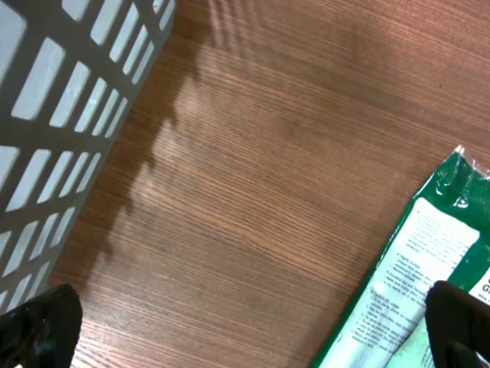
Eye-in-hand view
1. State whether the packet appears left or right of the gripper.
right
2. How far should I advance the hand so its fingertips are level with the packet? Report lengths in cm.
13.5 cm
